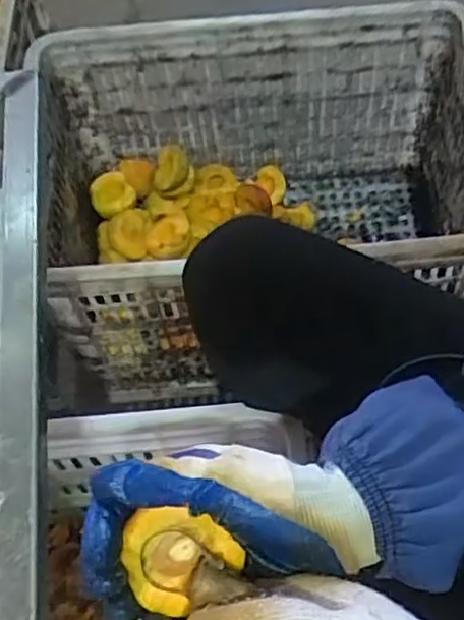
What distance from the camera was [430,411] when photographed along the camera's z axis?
0.332 meters

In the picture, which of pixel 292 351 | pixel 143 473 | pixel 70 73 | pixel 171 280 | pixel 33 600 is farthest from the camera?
pixel 70 73

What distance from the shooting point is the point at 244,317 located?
1.882ft

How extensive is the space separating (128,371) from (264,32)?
17.17 inches

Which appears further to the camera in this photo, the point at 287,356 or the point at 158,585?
the point at 287,356

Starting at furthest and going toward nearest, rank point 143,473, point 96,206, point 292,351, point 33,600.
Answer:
point 96,206, point 292,351, point 33,600, point 143,473

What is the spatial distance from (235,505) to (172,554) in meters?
0.043

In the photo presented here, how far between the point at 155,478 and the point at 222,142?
751 millimetres

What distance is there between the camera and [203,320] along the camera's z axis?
0.566m

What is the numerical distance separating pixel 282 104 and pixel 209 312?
0.473 metres

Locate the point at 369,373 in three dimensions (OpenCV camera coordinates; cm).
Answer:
(12.6, 5.8, 61.0)

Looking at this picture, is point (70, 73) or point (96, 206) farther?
point (96, 206)

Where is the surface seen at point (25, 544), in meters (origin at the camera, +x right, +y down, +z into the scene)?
(-0.113, 0.129, 0.368)

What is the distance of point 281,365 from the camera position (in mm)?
598

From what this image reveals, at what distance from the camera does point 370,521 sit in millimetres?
313

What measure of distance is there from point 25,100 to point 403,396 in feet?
1.247

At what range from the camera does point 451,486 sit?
310 millimetres

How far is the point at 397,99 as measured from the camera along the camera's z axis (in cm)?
93.2

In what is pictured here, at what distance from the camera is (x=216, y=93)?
910 mm

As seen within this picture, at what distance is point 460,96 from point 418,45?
0.307 ft

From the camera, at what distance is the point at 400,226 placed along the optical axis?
1.001m

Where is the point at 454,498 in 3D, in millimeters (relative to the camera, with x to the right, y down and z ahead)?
(105, 88, 307)

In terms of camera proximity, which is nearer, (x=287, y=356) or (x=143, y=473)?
(x=143, y=473)
